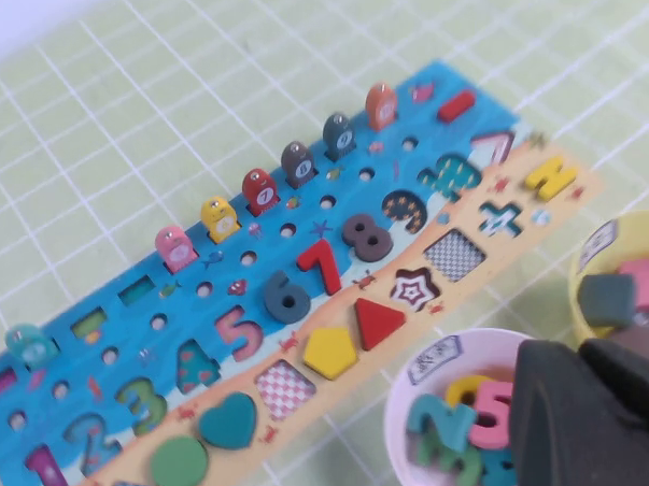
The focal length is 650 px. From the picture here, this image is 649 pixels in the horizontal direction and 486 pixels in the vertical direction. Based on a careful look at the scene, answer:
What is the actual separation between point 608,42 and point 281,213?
0.320 meters

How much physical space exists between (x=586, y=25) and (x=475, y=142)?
166mm

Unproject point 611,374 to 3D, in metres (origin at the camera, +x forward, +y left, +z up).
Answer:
(0.101, -0.044, -0.020)

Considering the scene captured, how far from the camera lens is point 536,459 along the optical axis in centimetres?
10.2

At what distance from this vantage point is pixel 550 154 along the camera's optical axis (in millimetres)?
512

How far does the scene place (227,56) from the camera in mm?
621

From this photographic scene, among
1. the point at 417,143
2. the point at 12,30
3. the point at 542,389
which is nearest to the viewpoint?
the point at 542,389

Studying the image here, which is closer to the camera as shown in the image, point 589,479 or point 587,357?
point 589,479

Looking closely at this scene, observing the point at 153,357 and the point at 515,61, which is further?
the point at 515,61

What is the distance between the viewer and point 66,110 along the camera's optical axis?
0.605 m

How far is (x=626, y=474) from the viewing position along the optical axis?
0.229 ft

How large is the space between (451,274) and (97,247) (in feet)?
0.895

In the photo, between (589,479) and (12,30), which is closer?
(589,479)

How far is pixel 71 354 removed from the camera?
0.459 m

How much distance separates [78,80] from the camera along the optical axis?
62.6cm

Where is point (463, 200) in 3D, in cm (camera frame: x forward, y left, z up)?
(49.7, -10.5, 3.2)

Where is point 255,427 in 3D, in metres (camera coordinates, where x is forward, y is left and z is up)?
(0.416, 0.044, -0.117)

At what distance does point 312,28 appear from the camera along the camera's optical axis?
24.75 inches

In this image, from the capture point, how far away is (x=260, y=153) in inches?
21.69

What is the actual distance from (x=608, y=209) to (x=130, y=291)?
353 mm

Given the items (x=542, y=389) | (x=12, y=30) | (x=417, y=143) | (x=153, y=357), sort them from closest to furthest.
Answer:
(x=542, y=389)
(x=153, y=357)
(x=417, y=143)
(x=12, y=30)

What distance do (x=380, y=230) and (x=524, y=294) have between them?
0.362ft

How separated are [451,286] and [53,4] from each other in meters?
0.486
